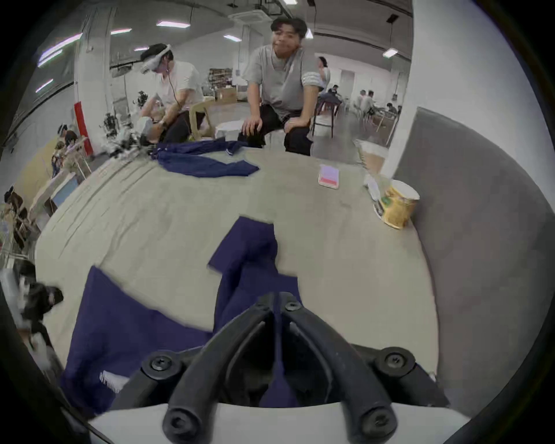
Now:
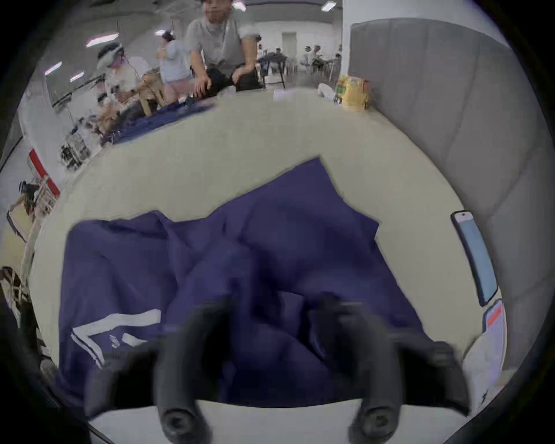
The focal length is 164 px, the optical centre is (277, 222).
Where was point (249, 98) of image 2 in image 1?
[295, 174]
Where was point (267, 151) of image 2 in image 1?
hidden
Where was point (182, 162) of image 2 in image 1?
[207, 279]
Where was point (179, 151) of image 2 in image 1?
[206, 253]
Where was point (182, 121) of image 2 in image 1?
[218, 184]
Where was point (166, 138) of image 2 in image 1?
[196, 210]
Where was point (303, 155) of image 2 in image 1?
hidden
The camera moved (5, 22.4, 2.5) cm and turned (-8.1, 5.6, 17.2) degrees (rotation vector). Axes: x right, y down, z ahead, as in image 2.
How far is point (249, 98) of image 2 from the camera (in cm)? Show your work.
In image 1: (295, 174)
Lens distortion: too large to triangulate
Depth ≈ 50.6 cm
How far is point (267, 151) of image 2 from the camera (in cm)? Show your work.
In image 1: hidden, so can't triangulate
Depth ≈ 26.2 cm
